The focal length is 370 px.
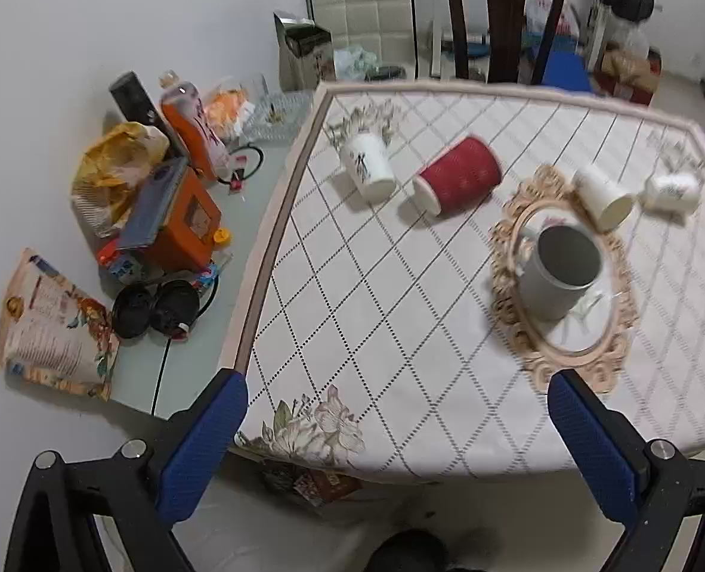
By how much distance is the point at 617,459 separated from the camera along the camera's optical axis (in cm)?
6.2

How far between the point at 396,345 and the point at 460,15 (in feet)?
3.777

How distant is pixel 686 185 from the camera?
386 mm

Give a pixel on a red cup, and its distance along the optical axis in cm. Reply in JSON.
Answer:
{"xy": [460, 176], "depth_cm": 46.0}

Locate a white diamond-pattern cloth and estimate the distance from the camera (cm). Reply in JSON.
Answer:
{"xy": [393, 313], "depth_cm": 45.6}

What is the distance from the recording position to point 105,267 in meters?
0.489

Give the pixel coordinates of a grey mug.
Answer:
[561, 271]

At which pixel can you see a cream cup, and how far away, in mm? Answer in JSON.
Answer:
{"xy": [603, 197], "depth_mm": 413}

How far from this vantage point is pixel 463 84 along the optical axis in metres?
0.649

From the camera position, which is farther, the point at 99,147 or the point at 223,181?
the point at 223,181

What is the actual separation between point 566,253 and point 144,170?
606 millimetres

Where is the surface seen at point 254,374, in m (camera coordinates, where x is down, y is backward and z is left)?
(0.114, -0.449, 0.127)

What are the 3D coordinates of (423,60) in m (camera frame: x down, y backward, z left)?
(-1.412, -1.945, -0.411)

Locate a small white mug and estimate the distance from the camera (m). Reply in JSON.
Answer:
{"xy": [671, 191], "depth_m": 0.399}

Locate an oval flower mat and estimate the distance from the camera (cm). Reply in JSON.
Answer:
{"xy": [584, 337], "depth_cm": 39.0}

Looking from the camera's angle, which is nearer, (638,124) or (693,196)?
(693,196)

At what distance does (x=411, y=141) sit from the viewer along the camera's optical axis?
23.31 inches

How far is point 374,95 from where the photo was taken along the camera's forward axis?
26.50 inches

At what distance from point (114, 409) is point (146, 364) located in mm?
174

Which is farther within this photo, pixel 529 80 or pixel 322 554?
pixel 529 80

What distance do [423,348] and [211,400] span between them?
1.172 feet

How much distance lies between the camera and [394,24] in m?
1.128

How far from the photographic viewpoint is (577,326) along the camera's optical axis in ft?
1.309
